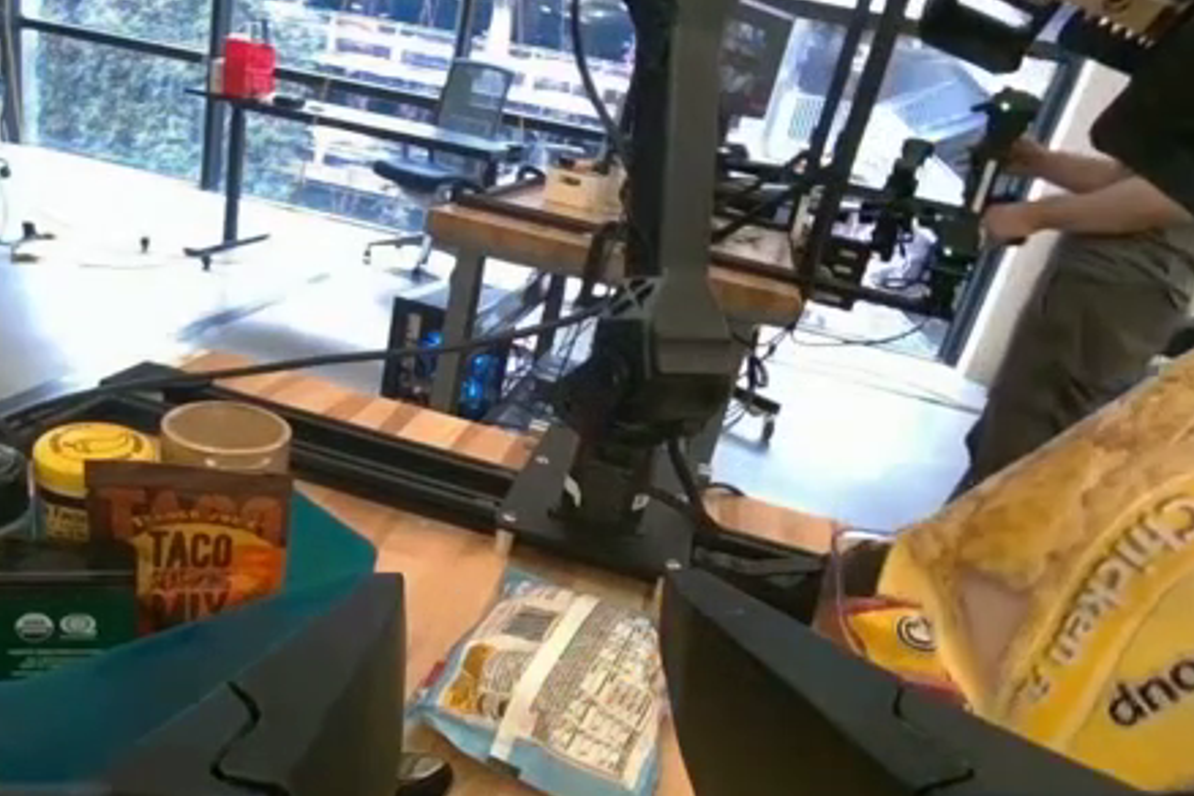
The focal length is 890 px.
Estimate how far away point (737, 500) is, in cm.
70.3
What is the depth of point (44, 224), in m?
4.461
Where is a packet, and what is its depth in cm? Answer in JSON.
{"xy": [543, 696], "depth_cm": 39.0}
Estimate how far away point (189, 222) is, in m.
4.872
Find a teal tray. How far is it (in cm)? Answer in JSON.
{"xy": [39, 729], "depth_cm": 31.7}
